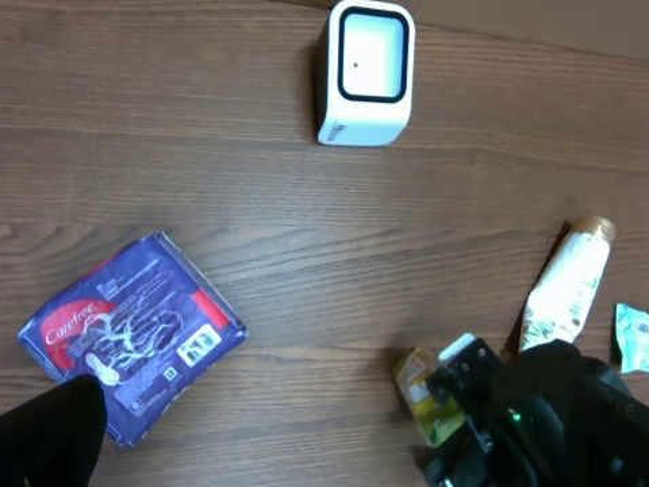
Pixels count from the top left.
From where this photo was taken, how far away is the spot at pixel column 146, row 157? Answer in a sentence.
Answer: That's 42.5cm.
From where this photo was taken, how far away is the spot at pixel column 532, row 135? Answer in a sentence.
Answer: That's 56.4cm.
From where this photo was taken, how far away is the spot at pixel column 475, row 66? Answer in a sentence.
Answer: That's 55.3cm.
